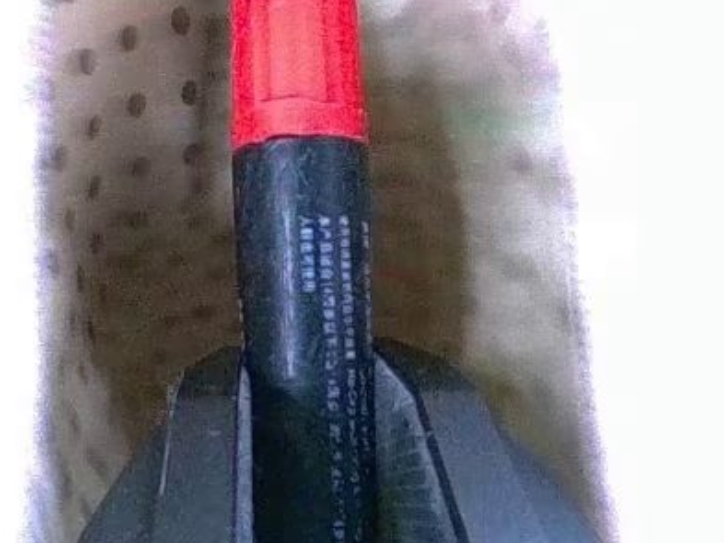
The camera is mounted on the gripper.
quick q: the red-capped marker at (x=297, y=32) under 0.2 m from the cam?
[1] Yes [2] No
[1]
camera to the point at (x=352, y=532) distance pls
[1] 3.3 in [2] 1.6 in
[1]
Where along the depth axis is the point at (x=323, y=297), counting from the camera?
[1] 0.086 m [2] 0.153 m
[1]
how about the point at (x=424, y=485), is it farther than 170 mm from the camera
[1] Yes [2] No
[2]
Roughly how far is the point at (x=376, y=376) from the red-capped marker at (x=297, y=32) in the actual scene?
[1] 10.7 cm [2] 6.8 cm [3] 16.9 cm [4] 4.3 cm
[4]
